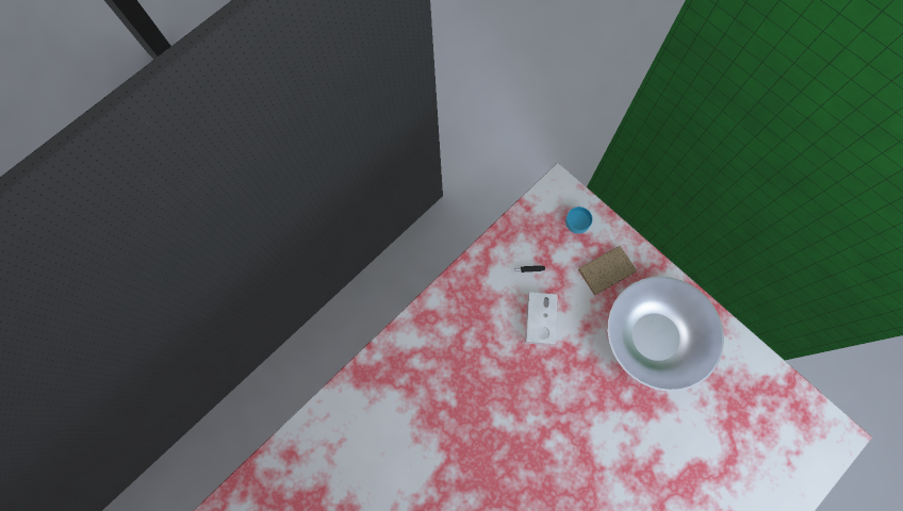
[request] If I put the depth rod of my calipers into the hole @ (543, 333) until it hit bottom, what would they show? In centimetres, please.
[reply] 0.4 centimetres
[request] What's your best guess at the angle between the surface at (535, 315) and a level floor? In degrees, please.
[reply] 0 deg
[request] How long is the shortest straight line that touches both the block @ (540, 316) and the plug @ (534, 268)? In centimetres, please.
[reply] 3.9 centimetres
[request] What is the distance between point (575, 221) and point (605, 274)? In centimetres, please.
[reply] 10.6 centimetres
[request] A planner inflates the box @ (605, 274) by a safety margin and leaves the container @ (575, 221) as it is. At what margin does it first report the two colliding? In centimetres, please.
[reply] 5.2 centimetres
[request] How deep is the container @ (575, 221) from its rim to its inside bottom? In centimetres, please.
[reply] 1.5 centimetres
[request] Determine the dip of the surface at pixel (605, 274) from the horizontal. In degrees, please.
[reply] 0 deg
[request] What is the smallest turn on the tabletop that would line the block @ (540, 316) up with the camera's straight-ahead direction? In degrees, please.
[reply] 7 deg
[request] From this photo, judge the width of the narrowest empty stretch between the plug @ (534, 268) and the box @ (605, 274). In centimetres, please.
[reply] 5.7 centimetres
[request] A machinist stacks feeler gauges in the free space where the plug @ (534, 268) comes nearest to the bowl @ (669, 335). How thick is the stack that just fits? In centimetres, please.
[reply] 12.9 centimetres
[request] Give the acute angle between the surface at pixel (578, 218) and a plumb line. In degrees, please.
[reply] 90 deg
